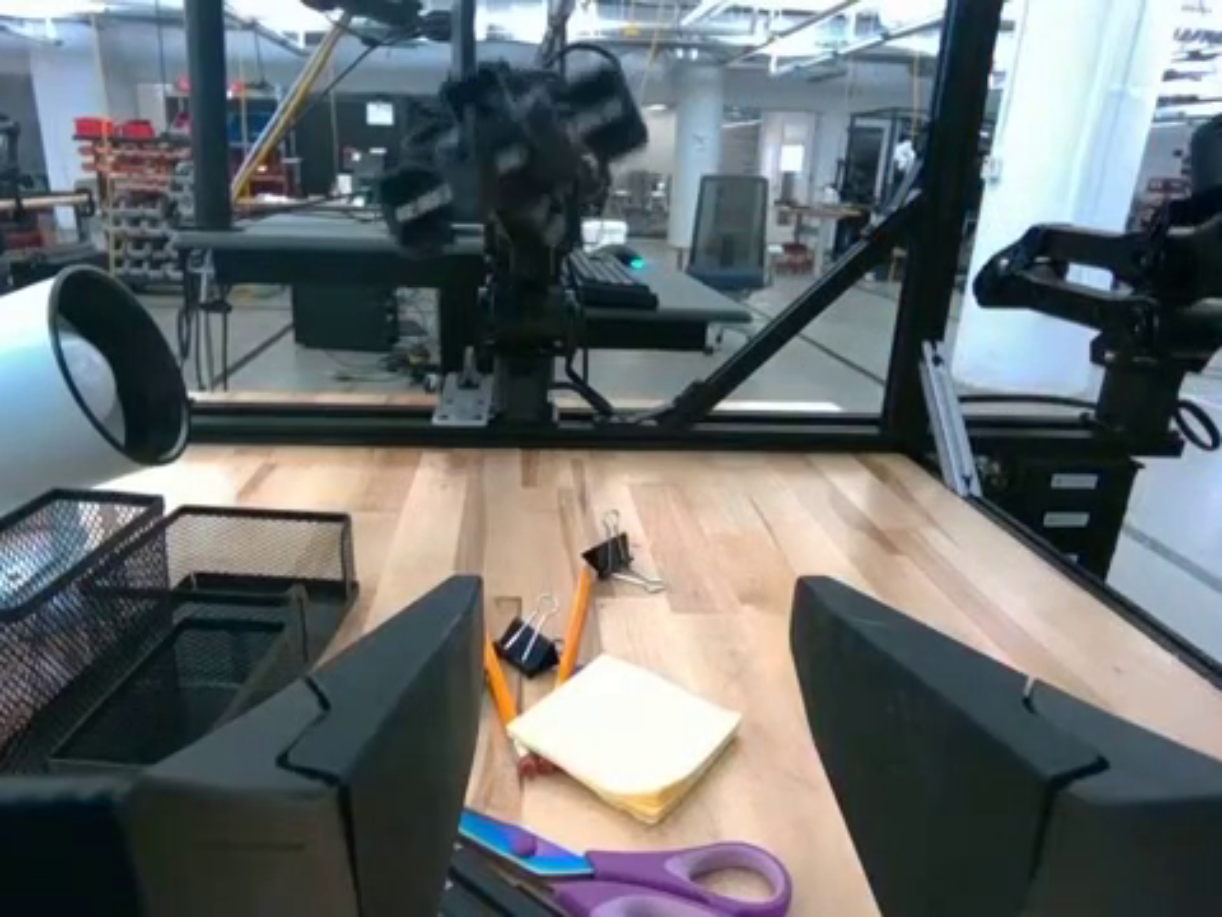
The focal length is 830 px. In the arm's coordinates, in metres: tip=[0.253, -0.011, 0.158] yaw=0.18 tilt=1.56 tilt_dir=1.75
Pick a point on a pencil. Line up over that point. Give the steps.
Pencil: at (586, 576)
Going straight down, the gripper lands: below the image
Offset right in the image ~ 0.009 m
Offset up in the image ~ 0.354 m
Image right, in the arm's axes = (cos(yaw), sin(yaw)) = (cos(0.18), sin(0.18)) = (0.984, 0.179)
Image up, in the arm's axes = (-sin(yaw), cos(yaw)) = (-0.179, 0.984)
Move = offset right * image right + offset up * image up = 0.009 * (0.984, 0.179) + 0.354 * (-0.179, 0.984) = (-0.055, 0.350) m
Goal = tip + move = (0.253, -0.011) + (-0.055, 0.350) = (0.198, 0.339) m
Length of the move = sqrt((-0.055)**2 + 0.350**2) = 0.354 m
Lined up before the move (within 0.02 m)? 0.354 >= 0.02, so no
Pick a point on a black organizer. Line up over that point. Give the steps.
Black organizer: at (105, 622)
Going straight down, the gripper lands: below the image
Offset right in the image ~ -0.215 m
Offset up in the image ~ 0.229 m
Image right, in the arm's axes = (cos(yaw), sin(yaw)) = (cos(0.18), sin(0.18)) = (0.984, 0.179)
Image up, in the arm's axes = (-sin(yaw), cos(yaw)) = (-0.179, 0.984)
Move = offset right * image right + offset up * image up = -0.215 * (0.984, 0.179) + 0.229 * (-0.179, 0.984) = (-0.253, 0.187) m
Goal = tip + move = (0.253, -0.011) + (-0.253, 0.187) = (0.000, 0.176) m
Length of the move = sqrt((-0.253)**2 + 0.187**2) = 0.315 m
Lined up before the move (within 0.02 m)? 0.315 >= 0.02, so no
